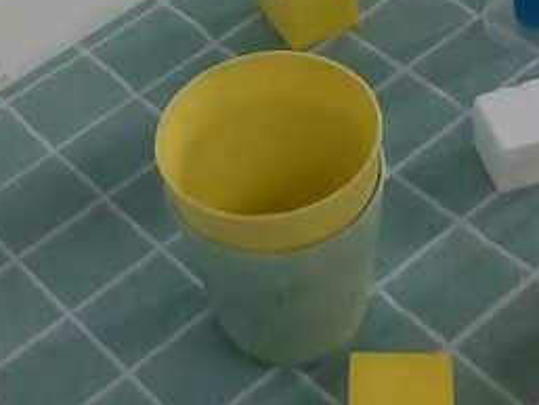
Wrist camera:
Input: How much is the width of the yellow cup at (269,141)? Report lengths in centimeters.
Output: 7.7 centimeters.
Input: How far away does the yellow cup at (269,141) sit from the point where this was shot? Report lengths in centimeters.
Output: 47.2 centimeters.
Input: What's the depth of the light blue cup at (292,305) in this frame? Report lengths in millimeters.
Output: 451 millimeters.
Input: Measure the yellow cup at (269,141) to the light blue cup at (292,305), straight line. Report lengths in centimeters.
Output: 6.4 centimeters.
